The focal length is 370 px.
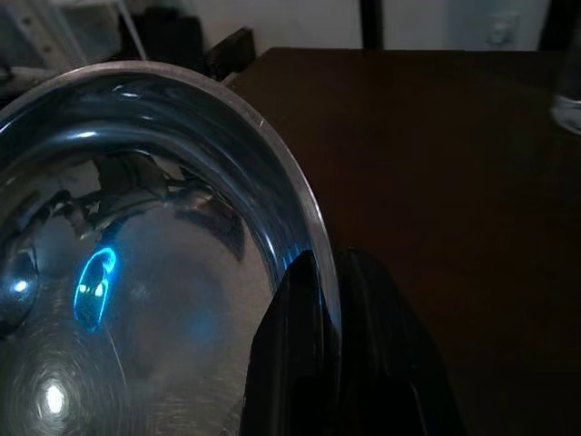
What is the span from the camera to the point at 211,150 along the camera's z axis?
0.125m

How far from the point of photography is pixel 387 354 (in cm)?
6.6

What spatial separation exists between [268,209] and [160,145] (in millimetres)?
52

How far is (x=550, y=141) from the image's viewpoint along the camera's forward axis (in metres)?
0.281

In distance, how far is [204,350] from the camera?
12.1 cm

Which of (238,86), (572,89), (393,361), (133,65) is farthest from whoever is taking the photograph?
(238,86)

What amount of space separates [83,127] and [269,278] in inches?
3.62

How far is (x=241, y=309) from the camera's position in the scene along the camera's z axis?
0.121 metres

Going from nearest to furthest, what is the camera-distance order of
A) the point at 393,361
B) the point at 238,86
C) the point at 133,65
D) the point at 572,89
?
the point at 393,361 < the point at 133,65 < the point at 572,89 < the point at 238,86

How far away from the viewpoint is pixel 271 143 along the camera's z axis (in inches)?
3.61

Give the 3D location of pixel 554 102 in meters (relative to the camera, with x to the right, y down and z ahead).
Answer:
(0.224, -0.096, 0.308)

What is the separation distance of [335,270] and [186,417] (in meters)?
0.075

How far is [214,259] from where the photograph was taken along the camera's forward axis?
13.0 cm

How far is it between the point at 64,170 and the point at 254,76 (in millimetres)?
388

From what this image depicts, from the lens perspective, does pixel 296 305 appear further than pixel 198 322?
No

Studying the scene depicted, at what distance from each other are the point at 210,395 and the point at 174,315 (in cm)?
3.0

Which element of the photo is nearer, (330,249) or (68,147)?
(330,249)

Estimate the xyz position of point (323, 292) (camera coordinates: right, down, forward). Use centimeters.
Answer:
(0.7, 1.7, 7.9)

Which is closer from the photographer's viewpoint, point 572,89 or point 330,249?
point 330,249

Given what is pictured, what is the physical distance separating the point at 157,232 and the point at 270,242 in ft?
0.165

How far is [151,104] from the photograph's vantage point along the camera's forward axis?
0.410ft

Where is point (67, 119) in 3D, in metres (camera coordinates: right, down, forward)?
(-0.083, -0.036, 0.136)

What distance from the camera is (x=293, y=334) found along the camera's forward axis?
0.229 feet
